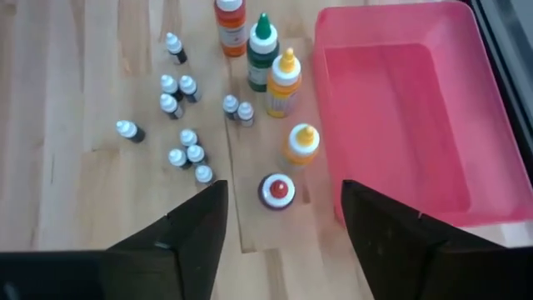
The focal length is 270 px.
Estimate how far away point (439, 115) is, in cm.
35.1
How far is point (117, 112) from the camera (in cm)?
33.9
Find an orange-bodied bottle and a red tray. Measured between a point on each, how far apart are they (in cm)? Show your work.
Orange-bodied bottle: at (236, 41), depth ≈ 33.1 cm
Red tray: at (419, 140), depth ≈ 34.2 cm
Difference in the image plane ≈ 26.1 cm
Depth difference = 34.2 - 33.1 = 1.1 cm
Straight-line distance = sqrt(difference in the image plane^2 + depth difference^2) = sqrt(26.1^2 + 1.1^2) = 26.1 cm
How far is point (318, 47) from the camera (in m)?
0.326
